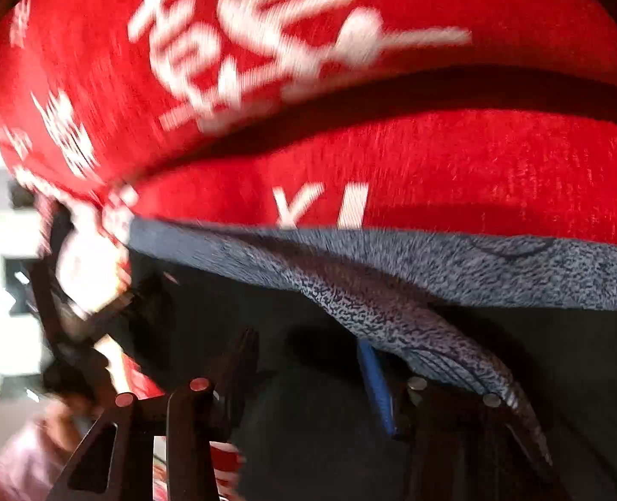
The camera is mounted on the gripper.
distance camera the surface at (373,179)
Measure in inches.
Close to 6.3 in.
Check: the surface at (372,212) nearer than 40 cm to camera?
yes
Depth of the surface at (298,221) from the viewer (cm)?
20.0 cm.
